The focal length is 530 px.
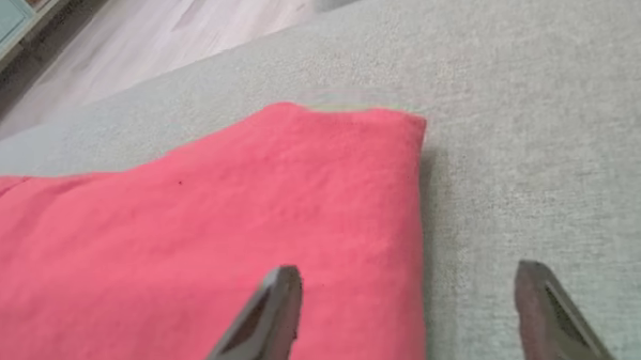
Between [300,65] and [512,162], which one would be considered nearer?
[512,162]

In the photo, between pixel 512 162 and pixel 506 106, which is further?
pixel 506 106

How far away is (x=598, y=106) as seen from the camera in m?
0.181

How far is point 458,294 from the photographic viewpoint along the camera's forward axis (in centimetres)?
15.9

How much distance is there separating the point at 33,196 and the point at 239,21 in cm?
147.1

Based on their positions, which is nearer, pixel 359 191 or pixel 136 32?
pixel 359 191

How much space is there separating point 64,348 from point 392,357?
111 millimetres

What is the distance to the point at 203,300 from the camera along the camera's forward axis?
0.159 m

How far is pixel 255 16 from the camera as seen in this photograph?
159.9 centimetres

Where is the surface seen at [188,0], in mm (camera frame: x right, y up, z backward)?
(-457, 633, -2043)

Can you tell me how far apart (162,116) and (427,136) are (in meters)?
0.223

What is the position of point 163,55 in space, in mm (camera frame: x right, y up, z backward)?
(-476, 380, -1767)

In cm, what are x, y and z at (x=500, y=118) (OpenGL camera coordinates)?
(7.0, 2.4, -20.1)

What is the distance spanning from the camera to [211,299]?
159 mm

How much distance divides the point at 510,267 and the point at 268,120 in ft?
0.323

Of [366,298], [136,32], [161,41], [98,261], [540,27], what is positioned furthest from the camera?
[136,32]

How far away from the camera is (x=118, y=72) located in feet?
6.159

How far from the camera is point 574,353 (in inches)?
2.94

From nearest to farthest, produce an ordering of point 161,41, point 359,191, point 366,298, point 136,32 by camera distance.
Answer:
point 366,298
point 359,191
point 161,41
point 136,32

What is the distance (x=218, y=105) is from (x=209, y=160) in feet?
0.515

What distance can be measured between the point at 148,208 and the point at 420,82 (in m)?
0.129

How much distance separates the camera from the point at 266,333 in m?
0.089

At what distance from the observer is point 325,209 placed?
0.167 meters
